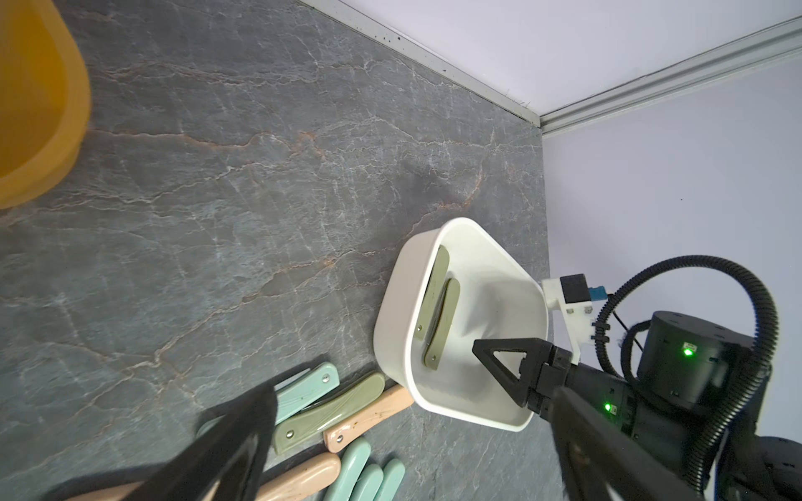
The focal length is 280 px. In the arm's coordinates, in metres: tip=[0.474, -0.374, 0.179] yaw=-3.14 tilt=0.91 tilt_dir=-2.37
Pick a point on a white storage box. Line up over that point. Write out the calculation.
White storage box: pixel (483, 312)
Going straight down, the gripper lands at: (262, 339)
Error right in the image ≈ 0.258 m
Error up in the image ≈ 0.002 m
Image right, in the arm's axes = (cos(yaw), sin(yaw)) = (cos(-3.14), sin(-3.14)) = (-1.000, -0.002)
Image up, in the arm's axes = (-sin(yaw), cos(yaw)) = (0.002, -1.000)
Move = error right × image right + error up × image up = 0.258 × (-1.000, -0.002) + 0.002 × (0.002, -1.000) = (-0.258, -0.003) m
Target = tip + move = (0.474, -0.374) + (-0.258, -0.003) = (0.216, -0.377) m
Distance to move = √((-0.258)² + (-0.003)²) = 0.258 m
Already lined up (within 0.02 m)? 0.258 ≥ 0.02, so no
